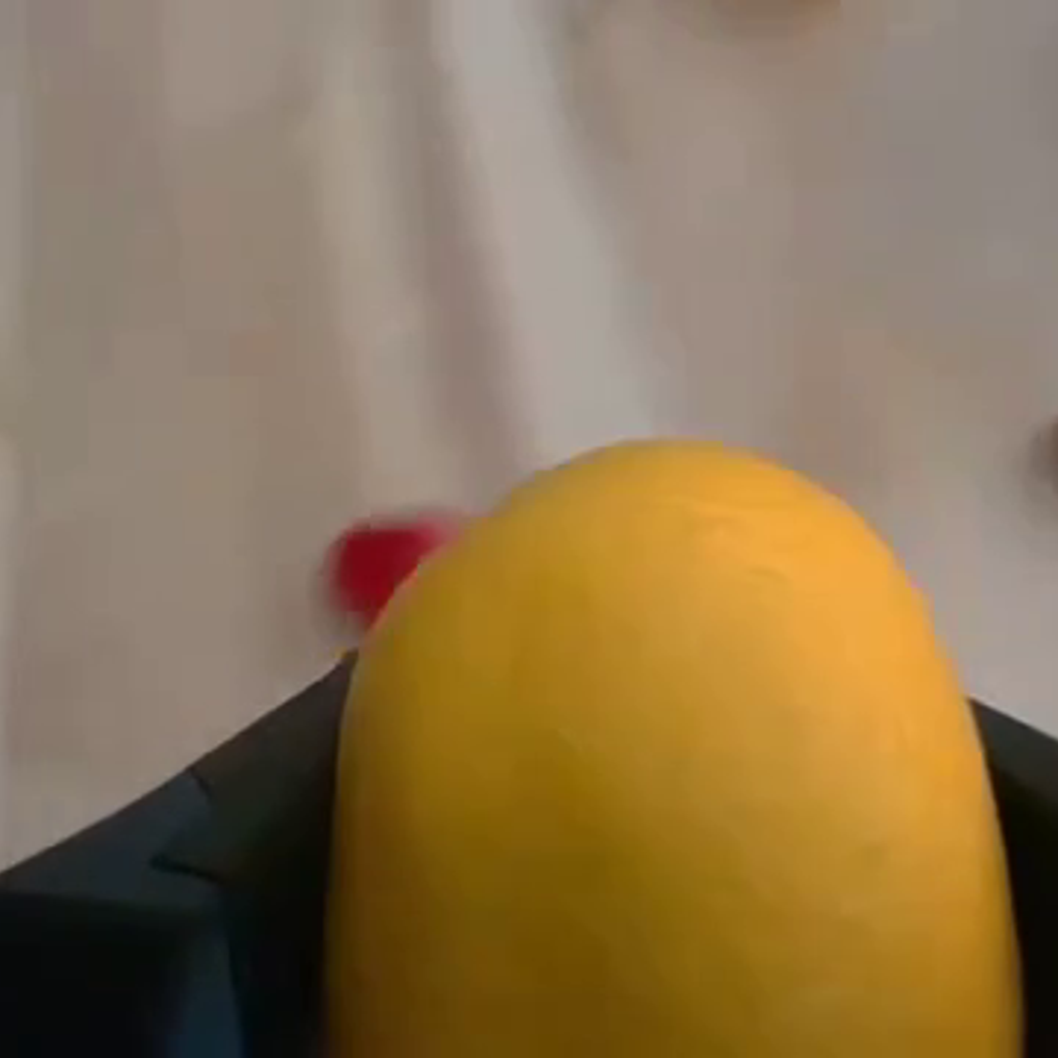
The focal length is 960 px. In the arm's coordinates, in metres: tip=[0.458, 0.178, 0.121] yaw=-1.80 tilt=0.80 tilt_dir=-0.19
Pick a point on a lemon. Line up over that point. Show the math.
Lemon: at (668, 747)
Spot straight below the gripper: (658, 695)
Gap right in the image ≈ -0.002 m
Gap up in the image ≈ -0.016 m
Image right, in the arm's axes = (cos(yaw), sin(yaw)) = (cos(-1.80), sin(-1.80)) = (-0.227, -0.974)
Image up, in the arm's axes = (-sin(yaw), cos(yaw)) = (0.974, -0.227)
Move = gap right × image right + gap up × image up = -0.002 × (-0.227, -0.974) + (-0.016) × (0.974, -0.227) = (-0.015, 0.006) m
New position = tip + move = (0.458, 0.178) + (-0.015, 0.006) = (0.443, 0.184) m
Length of the move = √((-0.015)² + 0.006²) = 0.016 m
Already lined up (within 0.02 m)? 0.016 < 0.02, so yes
